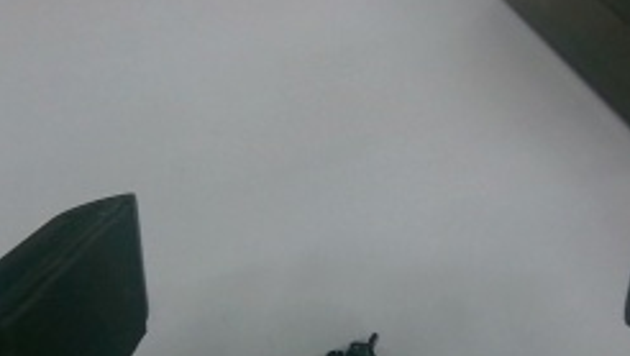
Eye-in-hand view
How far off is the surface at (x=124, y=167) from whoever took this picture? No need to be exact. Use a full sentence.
The distance between the camera and the surface at (x=124, y=167) comes out to 208 millimetres.
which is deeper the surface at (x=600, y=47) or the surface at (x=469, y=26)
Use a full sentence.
Depth comparison of the surface at (x=600, y=47) and the surface at (x=469, y=26): the farther is the surface at (x=469, y=26).
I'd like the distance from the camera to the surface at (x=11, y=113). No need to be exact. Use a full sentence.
The surface at (x=11, y=113) appears at a camera distance of 226 millimetres.
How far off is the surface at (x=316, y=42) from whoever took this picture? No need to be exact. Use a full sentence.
The surface at (x=316, y=42) has a depth from the camera of 259 millimetres.
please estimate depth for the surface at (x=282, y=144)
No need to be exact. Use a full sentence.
From the lens, the surface at (x=282, y=144) is about 217 millimetres away.
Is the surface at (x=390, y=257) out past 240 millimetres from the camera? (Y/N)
N
